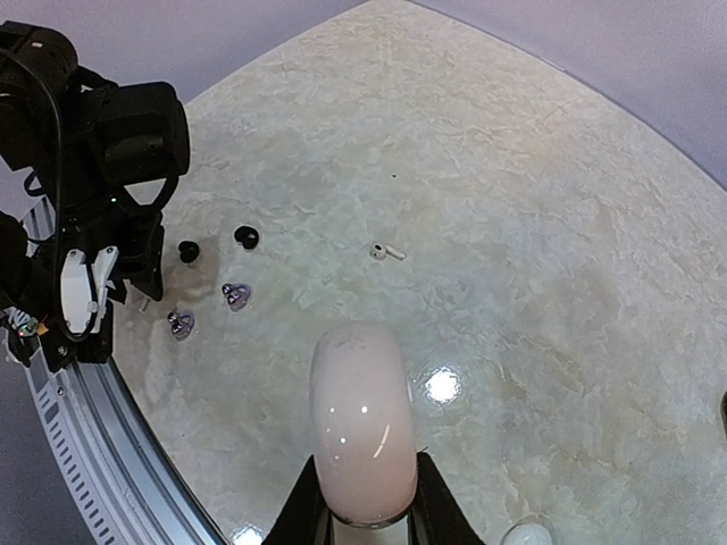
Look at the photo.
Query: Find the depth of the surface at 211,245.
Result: 15.6 in
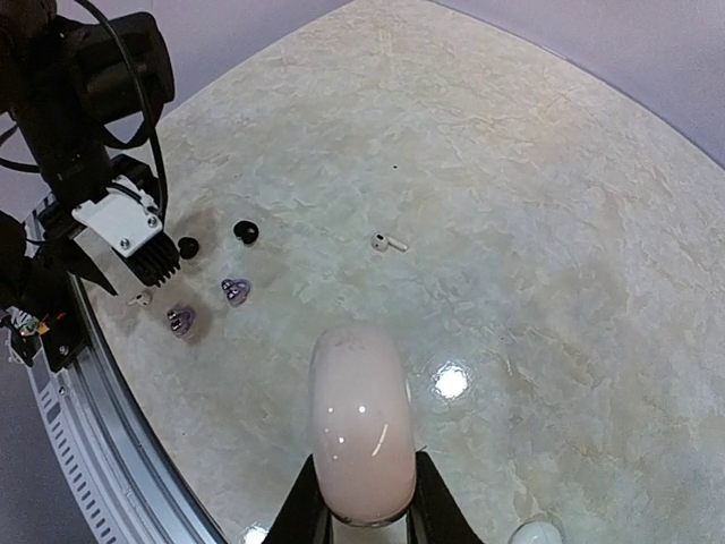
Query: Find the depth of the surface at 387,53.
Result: 19.8 in
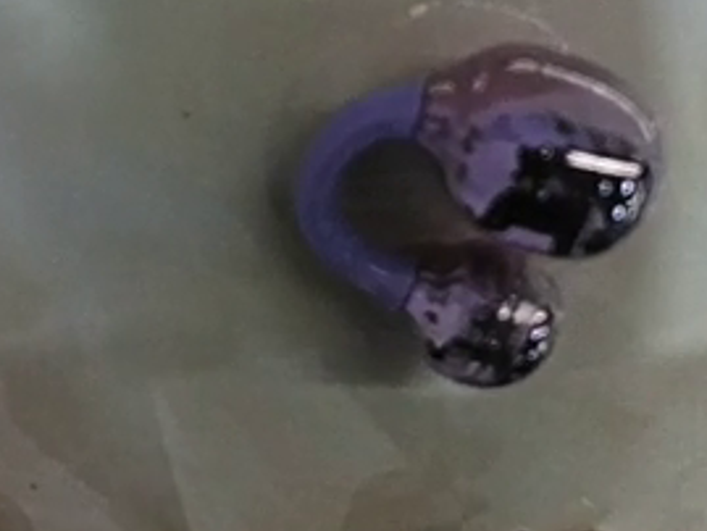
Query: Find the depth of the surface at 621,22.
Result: 2.8 in
